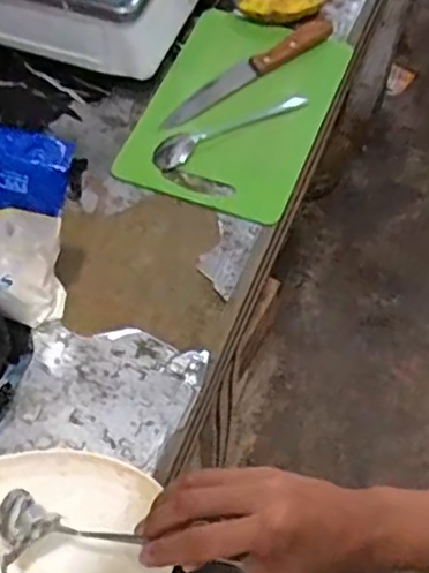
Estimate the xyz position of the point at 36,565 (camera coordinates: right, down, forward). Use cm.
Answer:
(-15.4, 24.0, 57.6)

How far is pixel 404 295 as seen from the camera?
67.18 inches

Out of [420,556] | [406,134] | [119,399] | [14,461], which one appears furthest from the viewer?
[406,134]

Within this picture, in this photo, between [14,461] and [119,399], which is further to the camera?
[119,399]

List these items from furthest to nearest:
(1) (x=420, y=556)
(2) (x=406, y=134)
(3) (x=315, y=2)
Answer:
(2) (x=406, y=134) → (3) (x=315, y=2) → (1) (x=420, y=556)

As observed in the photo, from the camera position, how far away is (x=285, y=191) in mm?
816

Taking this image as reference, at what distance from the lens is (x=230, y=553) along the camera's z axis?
37.5 cm

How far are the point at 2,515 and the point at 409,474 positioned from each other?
114.6cm

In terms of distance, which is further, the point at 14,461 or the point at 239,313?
the point at 239,313

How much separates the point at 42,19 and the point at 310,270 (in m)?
1.029

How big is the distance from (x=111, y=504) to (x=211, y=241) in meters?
0.303

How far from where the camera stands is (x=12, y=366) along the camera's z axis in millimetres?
681

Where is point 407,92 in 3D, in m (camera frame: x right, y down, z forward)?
(0.553, -0.551, 2.119)

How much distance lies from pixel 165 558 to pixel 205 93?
643 mm

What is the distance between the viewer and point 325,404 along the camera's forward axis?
5.064ft

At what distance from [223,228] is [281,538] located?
17.67 inches

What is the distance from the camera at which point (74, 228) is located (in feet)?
2.515

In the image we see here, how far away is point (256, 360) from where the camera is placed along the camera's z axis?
1579 millimetres

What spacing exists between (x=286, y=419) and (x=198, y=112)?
0.823 metres

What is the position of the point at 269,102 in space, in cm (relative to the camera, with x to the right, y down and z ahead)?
(6.4, -21.6, 86.2)

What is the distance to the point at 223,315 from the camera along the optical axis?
720 mm

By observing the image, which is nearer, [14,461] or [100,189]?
[14,461]

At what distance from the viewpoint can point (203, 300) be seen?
72.8 centimetres
